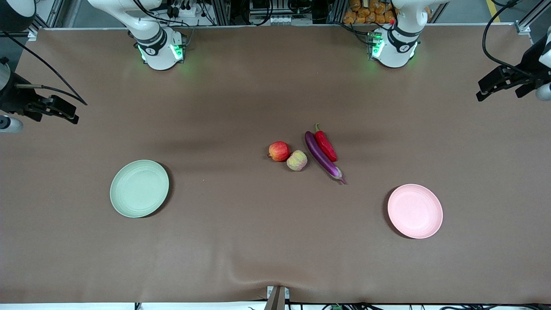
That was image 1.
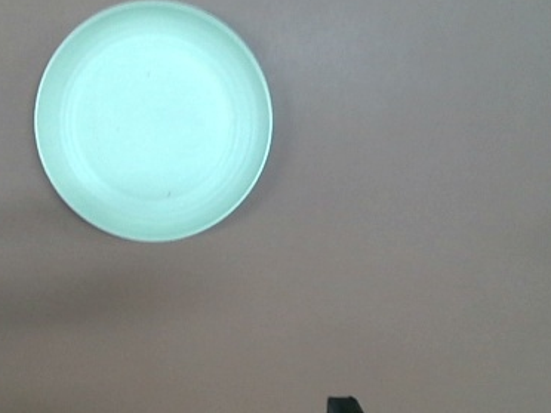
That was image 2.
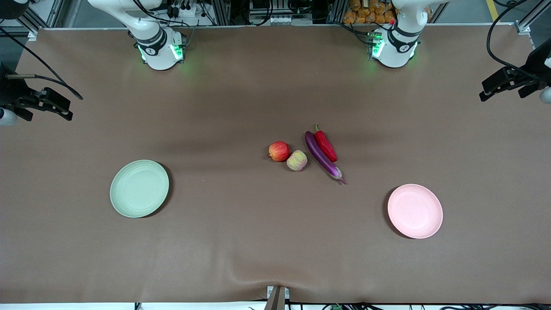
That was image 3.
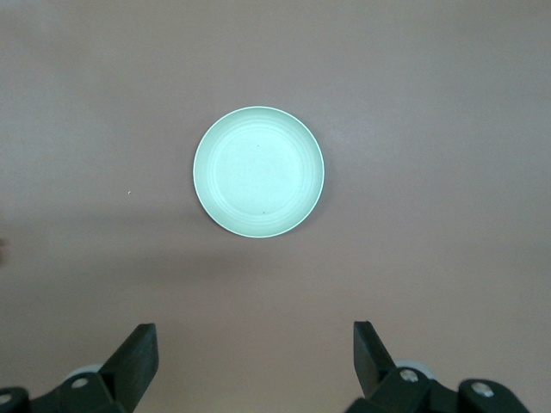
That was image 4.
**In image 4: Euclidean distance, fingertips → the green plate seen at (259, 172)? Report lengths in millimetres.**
443 mm

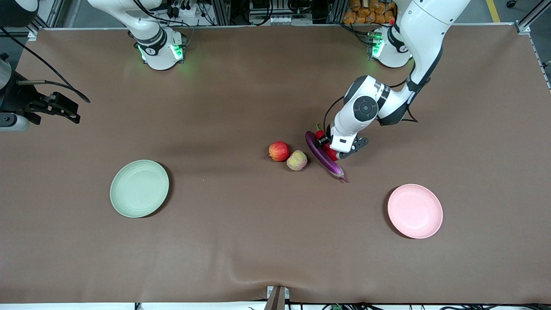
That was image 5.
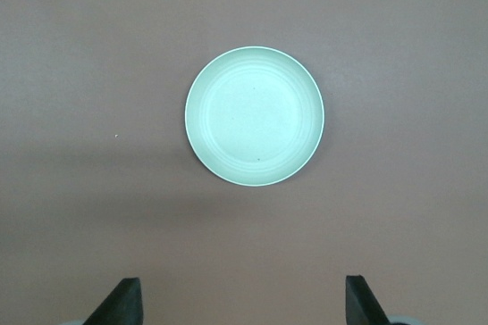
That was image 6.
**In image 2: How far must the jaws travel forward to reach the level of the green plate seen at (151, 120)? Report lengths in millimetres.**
411 mm

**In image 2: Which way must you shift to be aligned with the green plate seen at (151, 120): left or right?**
left

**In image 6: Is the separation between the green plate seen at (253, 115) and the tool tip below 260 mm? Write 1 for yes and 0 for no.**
0

